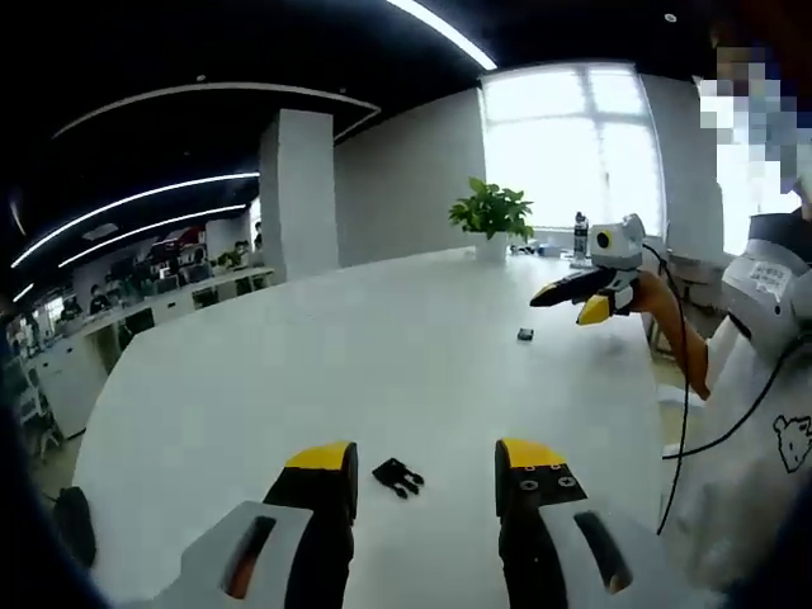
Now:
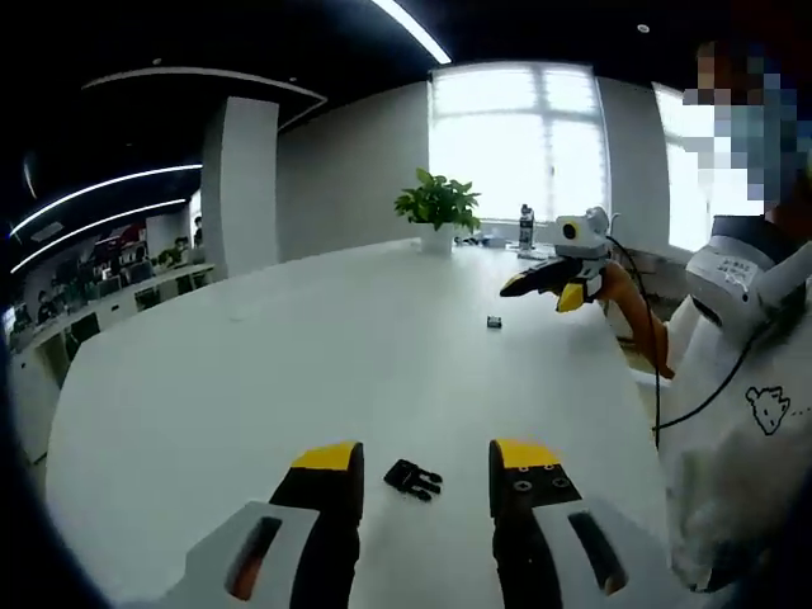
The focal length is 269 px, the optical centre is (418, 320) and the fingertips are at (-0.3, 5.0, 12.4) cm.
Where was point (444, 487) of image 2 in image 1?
[426, 488]
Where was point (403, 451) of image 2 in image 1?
[404, 453]
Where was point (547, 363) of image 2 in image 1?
[574, 378]
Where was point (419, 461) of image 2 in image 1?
[415, 463]
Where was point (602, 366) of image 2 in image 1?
[628, 382]
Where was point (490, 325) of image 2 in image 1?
[521, 337]
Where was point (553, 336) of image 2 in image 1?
[585, 350]
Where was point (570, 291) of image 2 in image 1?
[594, 303]
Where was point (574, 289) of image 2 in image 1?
[598, 301]
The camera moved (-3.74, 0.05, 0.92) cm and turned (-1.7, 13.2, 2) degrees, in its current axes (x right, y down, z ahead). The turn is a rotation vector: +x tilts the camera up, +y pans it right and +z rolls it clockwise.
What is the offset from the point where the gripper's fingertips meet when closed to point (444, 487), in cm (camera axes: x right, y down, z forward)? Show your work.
Match in image 1: (426, 488)
Lens distortion: large, but it has little effect on this depth
With the camera's turn undone = (426, 488) rotated by (1.7, -13.2, -2) degrees = (370, 481)
Disparity in x = 370 - 444 = -74 px
Pixels from centre = 370 - 418 = -48 px
Depth = (focal length * move right - pixels from centre * move ahead) / disparity = (269 * (-3.74) - (-48) * 0.92) / (-74) = (-1006.06 - (-44.16)) / (-74) = -961.9 / (-74) = 13.0 cm
Right of the camera: about 1.5 cm
Down from the camera: about 9.4 cm
From the fingertips = (right, down, depth) - fingertips = (1.5, 9.4, 13.0) - (-0.3, 5.0, 12.4) = (1.8, 4.4, 0.6) cm
Would closing now pinch that exact spot? no
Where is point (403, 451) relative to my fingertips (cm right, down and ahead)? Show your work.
Match in image 1: (404, 453)
Lens distortion: small
With the camera's turn undone = (404, 453) rotated by (1.7, -13.2, -2) degrees = (345, 449)
Disparity in x = 345 - 403 = -58 px
Pixels from centre = 345 - 418 = -73 px
Depth = (focal length * move right - pixels from centre * move ahead) / disparity = (269 * (-3.74) - (-73) * 0.92) / (-58) = (-1006.06 - (-67.16)) / (-58) = -938.9 / (-58) = 16.2 cm
Right of the camera: about -1.0 cm
Down from the camera: about 8.6 cm
From the fingertips = (right, down, depth) - fingertips = (-1.0, 8.6, 16.2) - (-0.3, 5.0, 12.4) = (-0.7, 3.6, 3.8) cm
Would closing now pinch that exact spot? no
